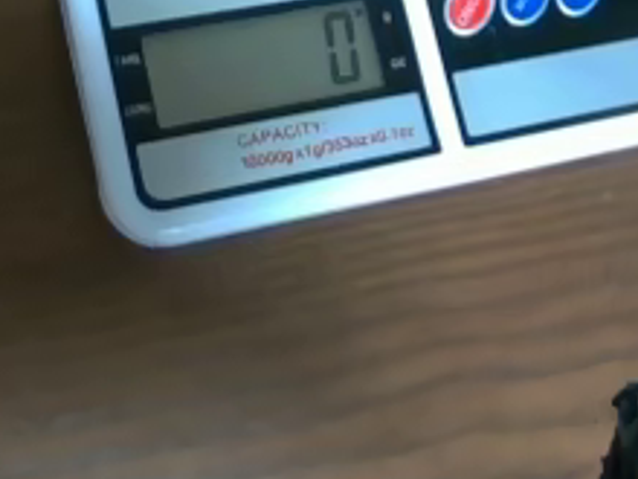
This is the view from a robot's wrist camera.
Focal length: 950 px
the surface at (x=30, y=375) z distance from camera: 18.8 cm
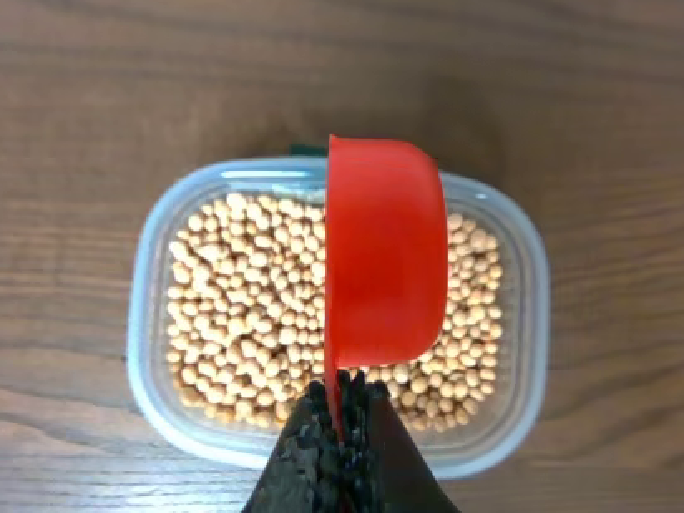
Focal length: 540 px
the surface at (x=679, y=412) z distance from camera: 28.5 cm
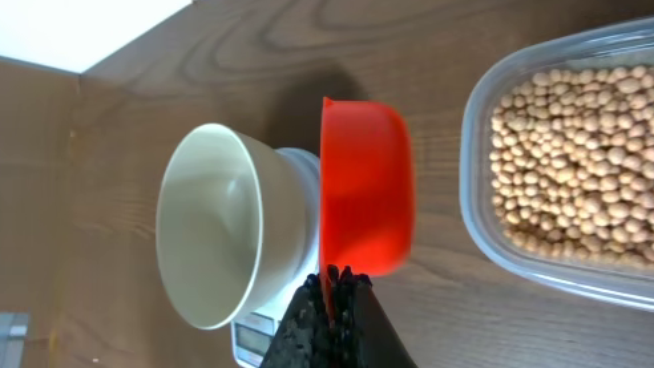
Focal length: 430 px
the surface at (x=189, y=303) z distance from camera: 38.7 cm
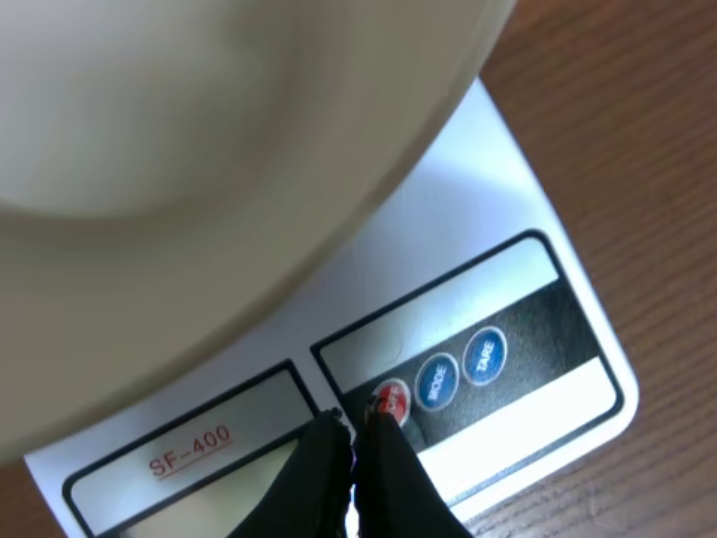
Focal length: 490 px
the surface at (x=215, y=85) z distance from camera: 12.0 cm
